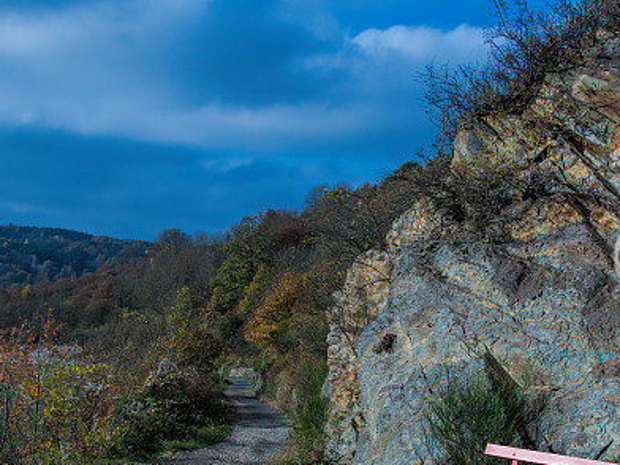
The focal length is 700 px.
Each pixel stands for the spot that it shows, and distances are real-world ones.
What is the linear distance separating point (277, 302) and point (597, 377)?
23087 millimetres

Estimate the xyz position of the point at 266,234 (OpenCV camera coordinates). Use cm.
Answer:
(-272, 19, 4432)

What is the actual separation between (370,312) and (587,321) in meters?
4.38

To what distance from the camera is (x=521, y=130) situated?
9265mm

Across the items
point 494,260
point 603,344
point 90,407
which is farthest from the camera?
point 90,407

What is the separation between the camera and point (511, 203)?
889cm

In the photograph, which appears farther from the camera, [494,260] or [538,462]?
[494,260]

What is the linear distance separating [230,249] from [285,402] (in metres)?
23.1

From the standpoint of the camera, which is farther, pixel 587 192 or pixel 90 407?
pixel 90 407

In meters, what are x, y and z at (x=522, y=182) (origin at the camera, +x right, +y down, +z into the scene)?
(2.71, -0.63, 8.86)

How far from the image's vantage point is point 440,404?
732 cm

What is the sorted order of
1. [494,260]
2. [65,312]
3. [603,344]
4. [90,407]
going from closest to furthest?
1. [603,344]
2. [494,260]
3. [90,407]
4. [65,312]

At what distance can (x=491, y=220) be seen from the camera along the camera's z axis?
889 centimetres

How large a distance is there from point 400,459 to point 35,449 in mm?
9142

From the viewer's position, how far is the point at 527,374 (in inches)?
289

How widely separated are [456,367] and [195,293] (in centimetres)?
4274

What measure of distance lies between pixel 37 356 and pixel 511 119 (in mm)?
11265

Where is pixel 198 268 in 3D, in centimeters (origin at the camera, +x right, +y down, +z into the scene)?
(-896, 292, 5672)

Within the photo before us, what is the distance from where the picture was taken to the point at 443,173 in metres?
9.67

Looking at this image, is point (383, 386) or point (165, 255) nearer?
point (383, 386)

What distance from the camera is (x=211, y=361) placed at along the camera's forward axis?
2353 cm

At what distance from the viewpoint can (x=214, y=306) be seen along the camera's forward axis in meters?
43.9

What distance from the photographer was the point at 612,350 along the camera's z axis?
7.03m
